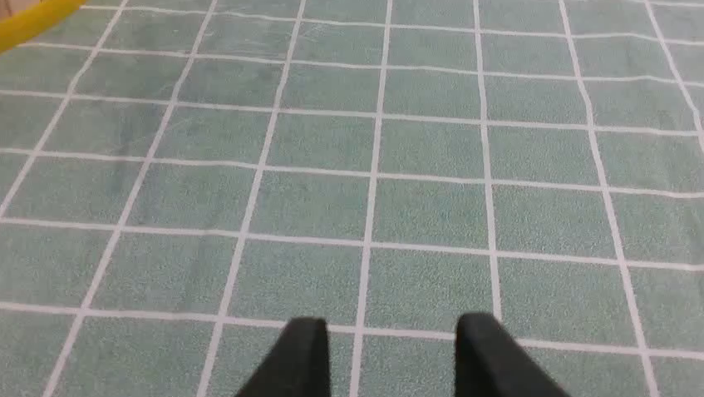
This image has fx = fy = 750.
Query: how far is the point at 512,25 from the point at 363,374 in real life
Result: 0.23m
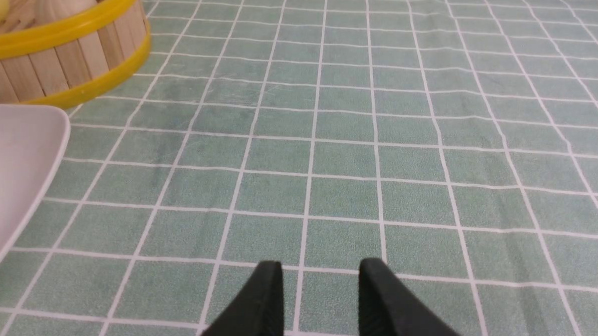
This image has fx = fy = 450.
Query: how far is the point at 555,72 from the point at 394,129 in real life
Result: 0.19m
